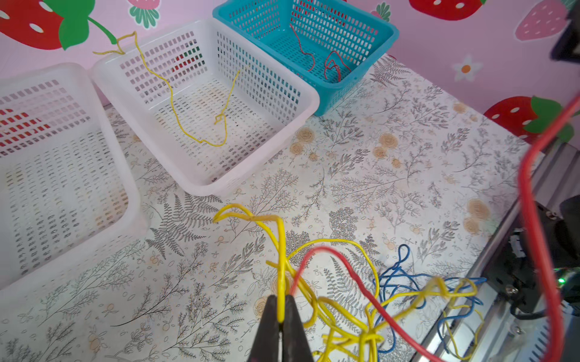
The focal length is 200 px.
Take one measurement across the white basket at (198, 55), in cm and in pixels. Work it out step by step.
Physical span ≈ 26.5 cm
Edges: (144, 143), (258, 48)
Span in pixels = √((258 − 144)² + (143 − 48)²) = 148 px
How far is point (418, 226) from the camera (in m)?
0.364
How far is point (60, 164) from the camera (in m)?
0.389
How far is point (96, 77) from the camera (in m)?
0.349
